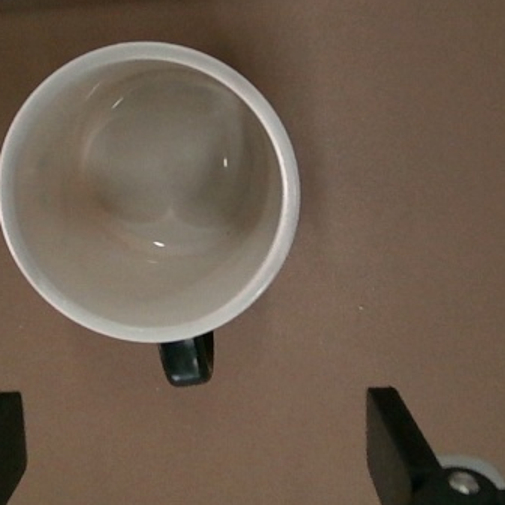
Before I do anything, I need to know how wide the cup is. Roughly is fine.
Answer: around 10 centimeters
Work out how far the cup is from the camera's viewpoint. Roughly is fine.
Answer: around 27 centimeters
